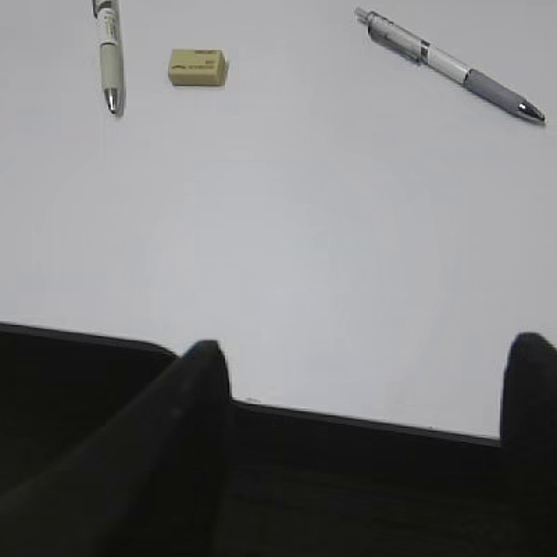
After turning this image 90 degrees to the left, is the eraser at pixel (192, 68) in the bottom or top half?
Options: bottom | top
Answer: bottom
Which side edge, left or right, could the eraser reach with the shorter sideways trip?
Options: left | right
Answer: left
